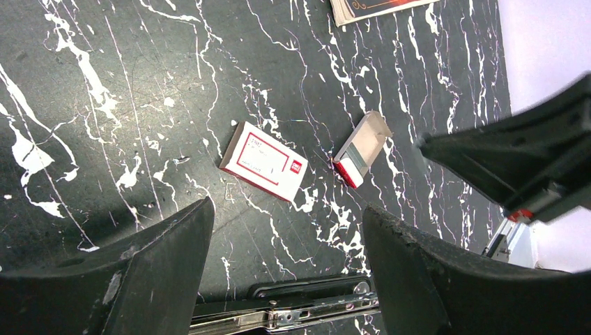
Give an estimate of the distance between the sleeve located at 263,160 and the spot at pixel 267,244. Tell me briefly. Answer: That's roughly 7.3 centimetres.
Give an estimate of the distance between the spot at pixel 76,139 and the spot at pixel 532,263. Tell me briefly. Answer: That's roughly 96.0 centimetres.
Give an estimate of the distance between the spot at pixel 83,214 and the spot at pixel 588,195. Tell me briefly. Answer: That's roughly 30.6 centimetres.
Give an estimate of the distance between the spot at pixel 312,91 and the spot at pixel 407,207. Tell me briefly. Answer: That's roughly 20.6 centimetres.
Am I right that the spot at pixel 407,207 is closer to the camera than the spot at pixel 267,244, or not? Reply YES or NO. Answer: NO
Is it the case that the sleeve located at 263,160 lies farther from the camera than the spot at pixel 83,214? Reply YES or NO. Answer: YES
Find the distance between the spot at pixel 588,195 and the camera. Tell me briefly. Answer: 18.5 centimetres or so.
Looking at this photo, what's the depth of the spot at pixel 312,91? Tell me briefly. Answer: Roughly 27.5 centimetres.
